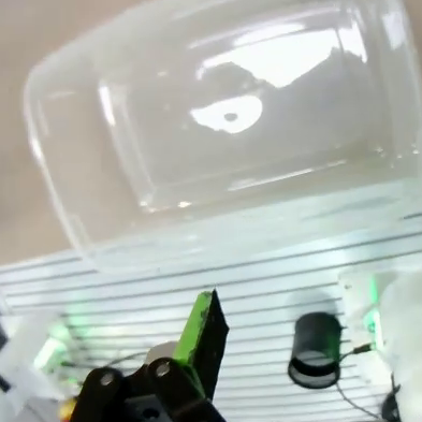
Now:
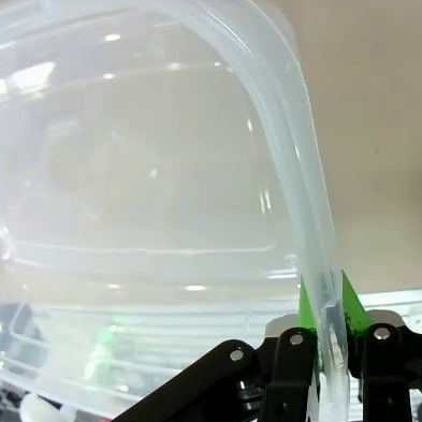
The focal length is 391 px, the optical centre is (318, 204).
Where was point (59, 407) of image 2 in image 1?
[5, 387]
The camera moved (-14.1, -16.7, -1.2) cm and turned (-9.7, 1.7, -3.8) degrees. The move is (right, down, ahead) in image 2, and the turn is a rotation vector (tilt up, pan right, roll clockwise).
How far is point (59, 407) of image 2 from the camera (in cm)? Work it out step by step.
In image 1: (5, 387)
Lens distortion: too large to triangulate
Depth by eye ≈ 55.5 cm
